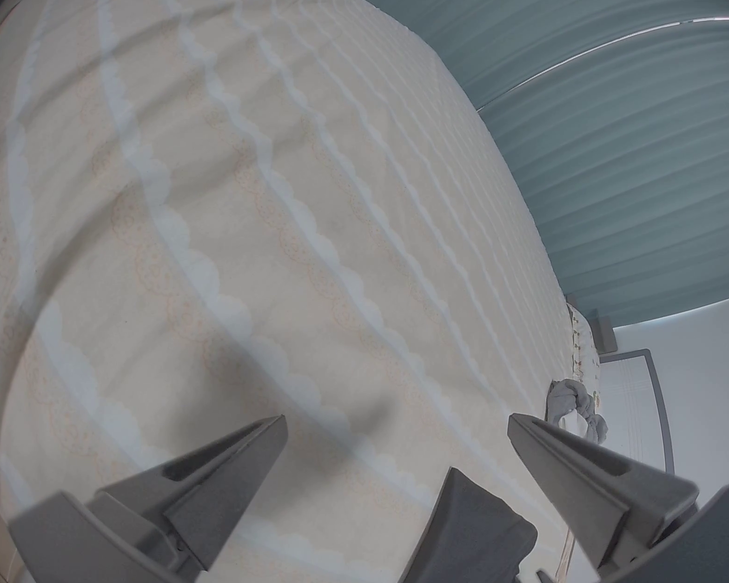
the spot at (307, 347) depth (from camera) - 14.2 cm.
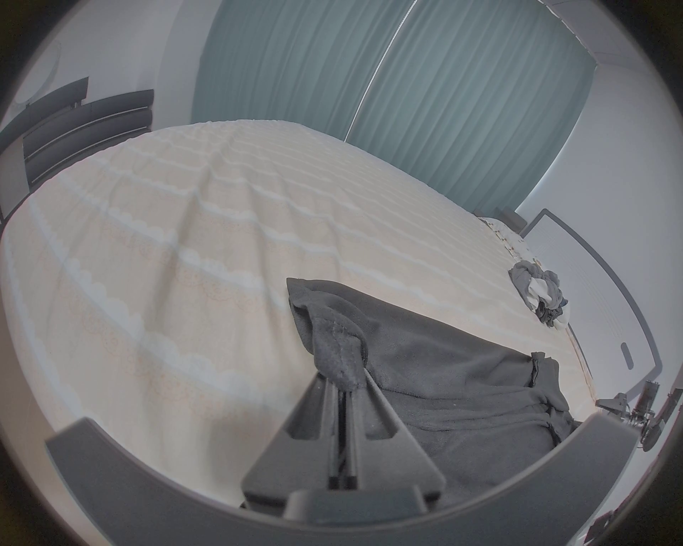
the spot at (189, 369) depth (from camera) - 8.3 cm.
